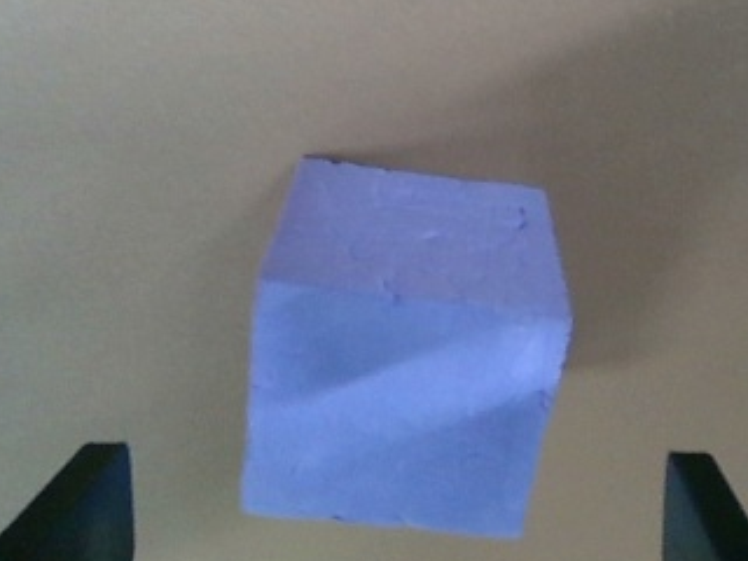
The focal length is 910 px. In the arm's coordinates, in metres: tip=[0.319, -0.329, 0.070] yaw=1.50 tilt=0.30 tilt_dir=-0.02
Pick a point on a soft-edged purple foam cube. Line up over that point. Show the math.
Soft-edged purple foam cube: pixel (400, 344)
Where the gripper would land: (403, 421)
Gap right in the image ≈ 0.001 m
Gap up in the image ≈ 0.019 m
Image right, in the arm's axes = (cos(yaw), sin(yaw)) = (cos(1.50), sin(1.50)) = (0.071, 0.997)
Image up, in the arm's axes = (-sin(yaw), cos(yaw)) = (-0.997, 0.071)
Move = gap right * image right + gap up * image up = 0.001 * (0.071, 0.997) + 0.019 * (-0.997, 0.071) = (-0.019, 0.002) m
New position = tip + move = (0.319, -0.329) + (-0.019, 0.002) = (0.300, -0.327) m
Length of the move = sqrt((-0.019)^2 + 0.002^2) = 0.019 m
Lined up already (within 0.02 m)? 0.019 < 0.02, so yes
